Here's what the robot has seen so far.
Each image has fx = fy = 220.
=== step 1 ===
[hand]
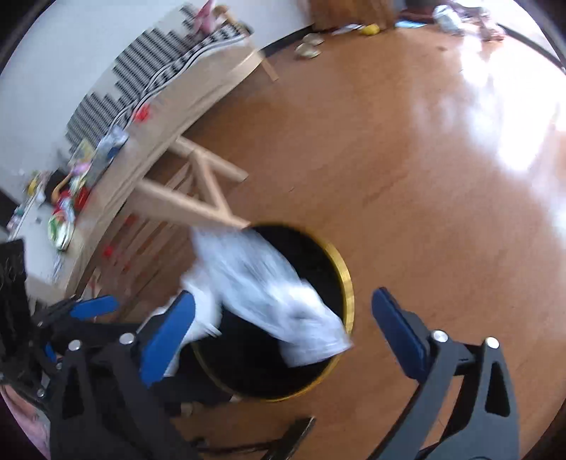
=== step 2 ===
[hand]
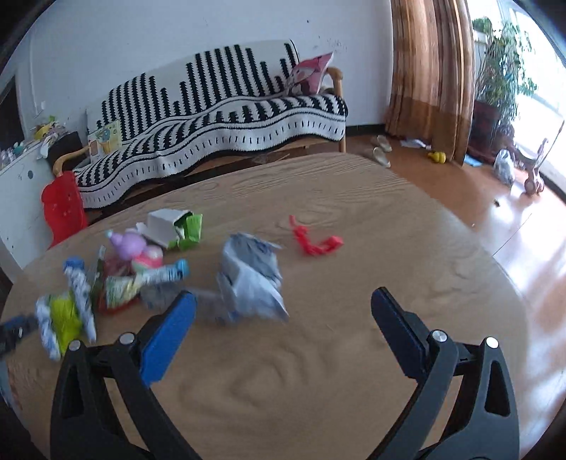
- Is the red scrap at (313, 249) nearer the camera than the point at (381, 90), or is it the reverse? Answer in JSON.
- {"estimate": "red scrap at (313, 249)"}
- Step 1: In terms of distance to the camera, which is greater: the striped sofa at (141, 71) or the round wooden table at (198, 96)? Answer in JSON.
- {"estimate": "striped sofa"}
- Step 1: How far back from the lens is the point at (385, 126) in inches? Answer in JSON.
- {"estimate_in": 25.1}
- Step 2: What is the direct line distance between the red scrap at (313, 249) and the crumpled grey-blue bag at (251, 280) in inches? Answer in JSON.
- {"estimate_in": 3.9}
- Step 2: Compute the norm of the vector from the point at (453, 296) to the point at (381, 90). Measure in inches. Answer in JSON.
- {"estimate_in": 85.7}
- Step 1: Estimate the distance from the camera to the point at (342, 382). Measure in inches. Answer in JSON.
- {"estimate_in": 15.2}
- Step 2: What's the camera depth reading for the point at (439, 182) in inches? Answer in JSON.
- {"estimate_in": 45.3}
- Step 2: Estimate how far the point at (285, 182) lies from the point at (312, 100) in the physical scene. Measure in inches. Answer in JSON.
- {"estimate_in": 30.0}
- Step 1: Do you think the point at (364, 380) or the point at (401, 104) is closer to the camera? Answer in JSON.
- {"estimate": "point at (364, 380)"}
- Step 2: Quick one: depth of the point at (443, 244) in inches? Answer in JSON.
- {"estimate_in": 8.7}
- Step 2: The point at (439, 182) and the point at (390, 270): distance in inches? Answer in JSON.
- {"estimate_in": 53.8}
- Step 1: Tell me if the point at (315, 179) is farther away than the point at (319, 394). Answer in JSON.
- {"estimate": true}
